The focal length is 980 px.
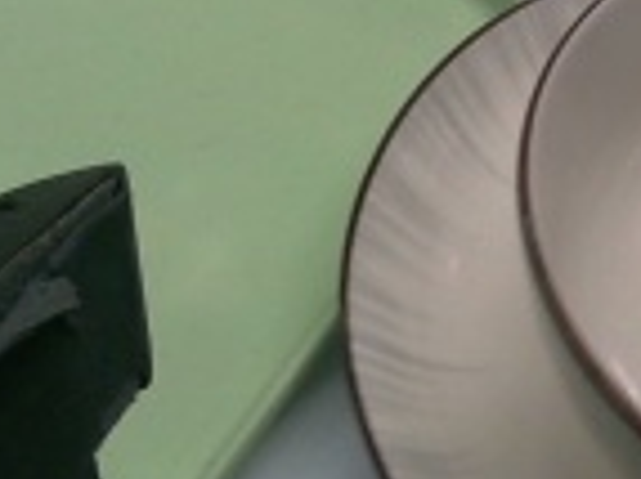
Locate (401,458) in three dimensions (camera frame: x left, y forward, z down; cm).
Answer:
(-1.4, 16.6, 3.6)

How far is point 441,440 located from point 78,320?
4.22 inches

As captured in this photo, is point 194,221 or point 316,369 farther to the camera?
point 194,221

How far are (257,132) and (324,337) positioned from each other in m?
0.063

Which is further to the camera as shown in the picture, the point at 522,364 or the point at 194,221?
the point at 194,221

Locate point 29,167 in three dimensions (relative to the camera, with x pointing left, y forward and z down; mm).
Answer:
(67, 250, -18)

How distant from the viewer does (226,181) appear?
0.239 metres

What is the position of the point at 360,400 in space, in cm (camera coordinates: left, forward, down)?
(-0.8, 17.0, 2.7)

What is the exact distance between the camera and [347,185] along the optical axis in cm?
23.2

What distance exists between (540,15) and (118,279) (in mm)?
156

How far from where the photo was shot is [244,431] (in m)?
0.199

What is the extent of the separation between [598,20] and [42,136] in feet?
0.492

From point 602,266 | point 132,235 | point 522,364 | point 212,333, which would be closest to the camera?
point 132,235

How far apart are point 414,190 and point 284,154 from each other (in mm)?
49

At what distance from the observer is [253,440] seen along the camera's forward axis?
7.84 inches

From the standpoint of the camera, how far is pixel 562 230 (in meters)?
0.157

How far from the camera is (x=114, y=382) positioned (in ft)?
0.290

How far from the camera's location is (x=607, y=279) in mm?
173

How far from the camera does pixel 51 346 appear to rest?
0.080m

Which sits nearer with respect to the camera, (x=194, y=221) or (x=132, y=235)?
(x=132, y=235)

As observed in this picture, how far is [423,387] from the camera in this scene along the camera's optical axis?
0.603 feet

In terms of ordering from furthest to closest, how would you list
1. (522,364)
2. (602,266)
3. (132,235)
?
(522,364)
(602,266)
(132,235)

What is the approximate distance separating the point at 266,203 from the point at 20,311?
0.158 m
